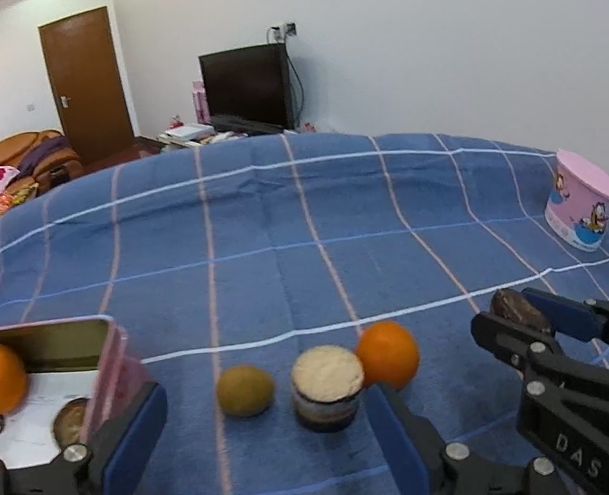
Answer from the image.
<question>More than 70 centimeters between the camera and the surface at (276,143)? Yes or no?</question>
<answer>No</answer>
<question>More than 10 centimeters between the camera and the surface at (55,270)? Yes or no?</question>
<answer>Yes</answer>
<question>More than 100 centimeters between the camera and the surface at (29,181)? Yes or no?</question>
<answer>Yes</answer>
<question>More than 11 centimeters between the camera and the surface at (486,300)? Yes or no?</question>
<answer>Yes</answer>
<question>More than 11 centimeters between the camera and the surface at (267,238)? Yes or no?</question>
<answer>Yes</answer>
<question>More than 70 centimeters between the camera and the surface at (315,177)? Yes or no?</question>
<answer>No</answer>
